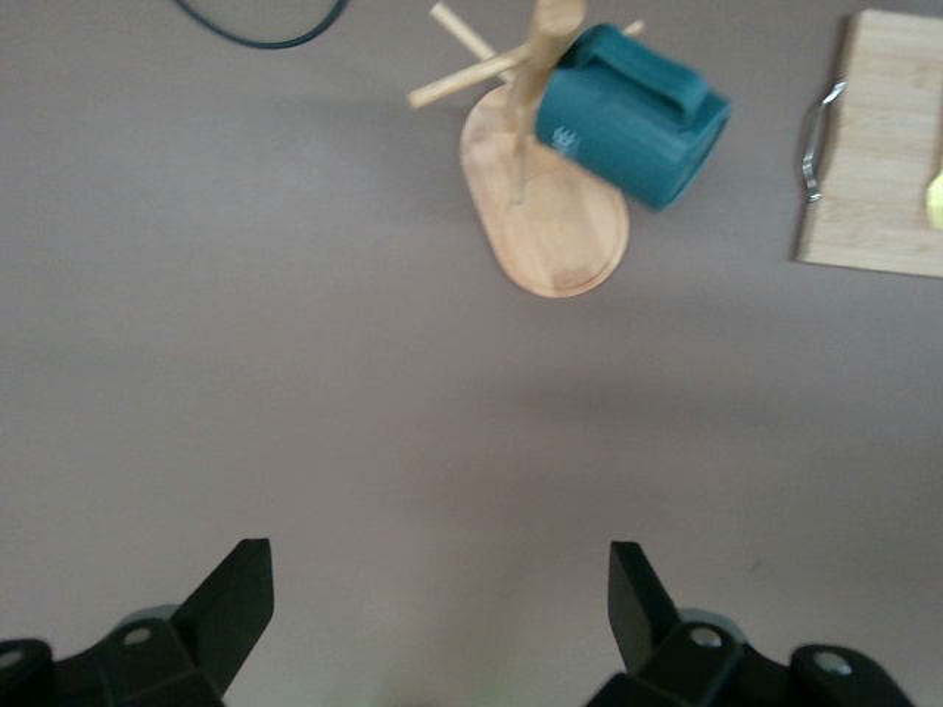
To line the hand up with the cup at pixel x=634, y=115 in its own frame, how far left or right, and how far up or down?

10.0 cm to the right, 18.7 cm up

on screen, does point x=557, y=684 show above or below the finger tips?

below

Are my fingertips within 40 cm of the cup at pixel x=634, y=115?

yep

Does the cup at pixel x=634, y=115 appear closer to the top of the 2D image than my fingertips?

yep

